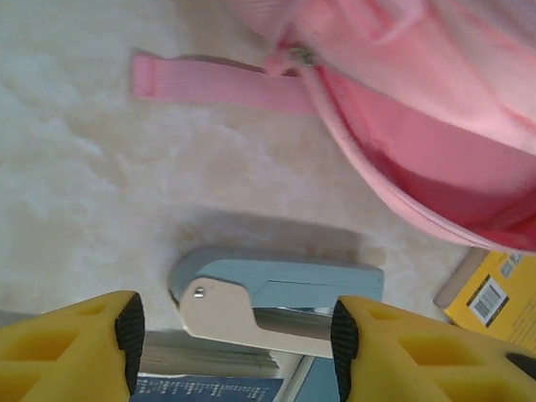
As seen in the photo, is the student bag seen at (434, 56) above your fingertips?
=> yes
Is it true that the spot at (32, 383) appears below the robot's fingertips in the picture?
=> yes
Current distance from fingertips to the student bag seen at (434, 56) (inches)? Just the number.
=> 5
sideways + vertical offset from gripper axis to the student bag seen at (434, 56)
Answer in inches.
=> right by 3; up by 2
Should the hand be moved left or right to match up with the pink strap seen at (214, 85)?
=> left
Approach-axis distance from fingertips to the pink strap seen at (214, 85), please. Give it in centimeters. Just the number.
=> 18
